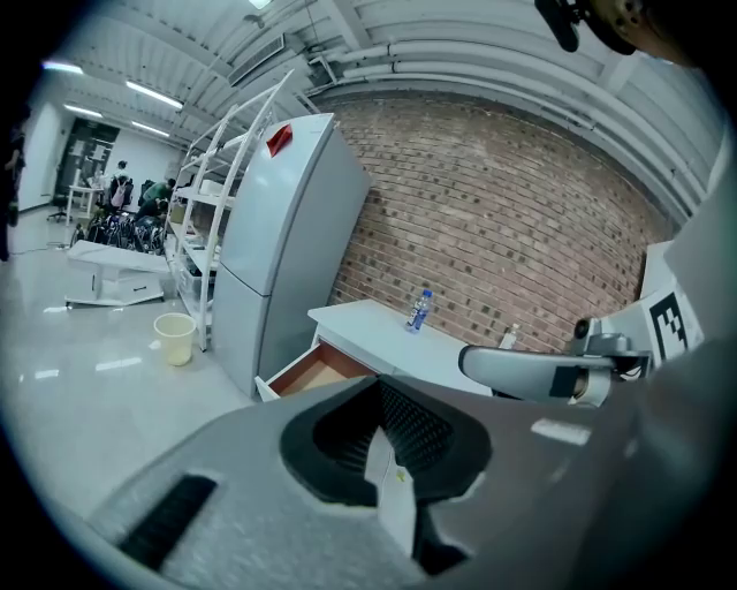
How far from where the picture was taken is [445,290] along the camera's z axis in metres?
1.002

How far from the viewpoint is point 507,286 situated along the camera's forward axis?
872mm

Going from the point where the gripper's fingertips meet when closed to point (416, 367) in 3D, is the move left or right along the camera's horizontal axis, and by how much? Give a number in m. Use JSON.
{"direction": "right", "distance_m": 0.124}

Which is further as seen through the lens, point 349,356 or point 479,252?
point 479,252

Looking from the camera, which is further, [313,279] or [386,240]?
[386,240]

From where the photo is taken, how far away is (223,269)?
0.787 metres

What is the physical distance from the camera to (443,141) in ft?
3.056

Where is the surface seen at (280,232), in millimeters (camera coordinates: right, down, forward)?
(-378, -243, 628)

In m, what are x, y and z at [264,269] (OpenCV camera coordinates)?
(-0.466, -0.099, 0.661)

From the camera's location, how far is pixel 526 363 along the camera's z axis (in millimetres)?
84

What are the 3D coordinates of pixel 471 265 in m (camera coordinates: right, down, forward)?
(0.573, -0.159, 0.942)

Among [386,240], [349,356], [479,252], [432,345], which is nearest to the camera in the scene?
[349,356]

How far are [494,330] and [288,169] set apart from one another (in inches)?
53.22

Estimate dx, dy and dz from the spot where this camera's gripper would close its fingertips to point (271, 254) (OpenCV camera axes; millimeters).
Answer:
(-432, -212, 534)

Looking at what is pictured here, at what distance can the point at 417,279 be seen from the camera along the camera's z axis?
1056 millimetres

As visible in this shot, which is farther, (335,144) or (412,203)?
(412,203)

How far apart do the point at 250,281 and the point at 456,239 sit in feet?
3.698

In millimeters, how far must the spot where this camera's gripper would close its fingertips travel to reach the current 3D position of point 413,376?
410

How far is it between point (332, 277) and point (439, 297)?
70.0cm

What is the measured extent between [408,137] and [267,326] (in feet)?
5.047

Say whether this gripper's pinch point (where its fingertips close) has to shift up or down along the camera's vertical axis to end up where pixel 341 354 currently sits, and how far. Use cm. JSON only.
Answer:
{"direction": "down", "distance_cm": 18.4}

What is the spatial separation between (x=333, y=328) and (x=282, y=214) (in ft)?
1.632

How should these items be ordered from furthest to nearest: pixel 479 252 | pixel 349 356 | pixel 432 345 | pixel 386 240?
pixel 386 240 > pixel 479 252 > pixel 432 345 > pixel 349 356

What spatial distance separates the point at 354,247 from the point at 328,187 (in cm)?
49.2

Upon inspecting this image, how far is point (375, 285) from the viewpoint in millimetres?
1149

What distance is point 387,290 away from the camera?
112.5 centimetres

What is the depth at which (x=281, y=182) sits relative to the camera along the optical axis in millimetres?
620
